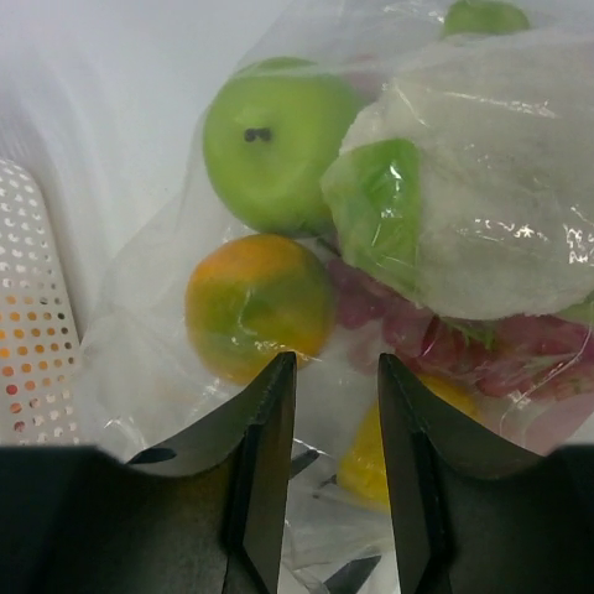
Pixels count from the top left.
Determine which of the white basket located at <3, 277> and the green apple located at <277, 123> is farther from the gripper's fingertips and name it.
white basket
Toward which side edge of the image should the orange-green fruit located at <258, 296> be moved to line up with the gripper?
right
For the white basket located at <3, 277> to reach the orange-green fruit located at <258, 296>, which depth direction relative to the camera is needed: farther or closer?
closer
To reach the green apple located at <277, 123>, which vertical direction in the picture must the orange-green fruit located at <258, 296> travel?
up
